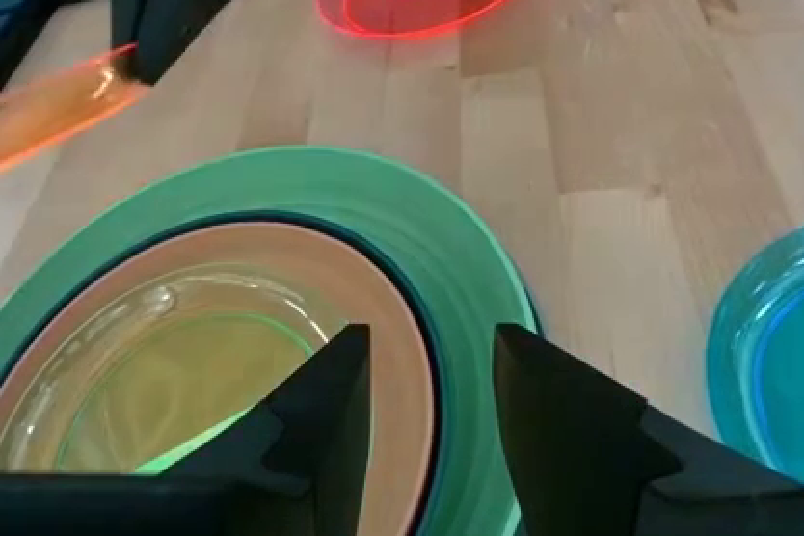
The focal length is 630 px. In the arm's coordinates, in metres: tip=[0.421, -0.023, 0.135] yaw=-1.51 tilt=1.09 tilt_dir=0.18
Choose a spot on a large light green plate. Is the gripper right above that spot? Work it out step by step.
Large light green plate: at (473, 253)
Where the gripper would land: (489, 527)
Gap right in the image ≈ 0.007 m (measured in the arm's xy plane; from this camera angle, the point appears left of the landing spot)
Gap up in the image ≈ 0.102 m
Image right, in the arm's axes = (cos(yaw), sin(yaw)) = (cos(-1.51), sin(-1.51)) = (0.061, -0.998)
Image up, in the arm's axes = (-sin(yaw), cos(yaw)) = (0.998, 0.061)
Move = gap right * image right + gap up * image up = 0.007 * (0.061, -0.998) + 0.102 * (0.998, 0.061) = (0.102, -0.001) m
Goal = tip + move = (0.421, -0.023) + (0.102, -0.001) = (0.523, -0.024) m
Length of the move = sqrt(0.102^2 + (-0.001)^2) = 0.102 m
Lined up (within 0.02 m)? 0.102 >= 0.02, so no
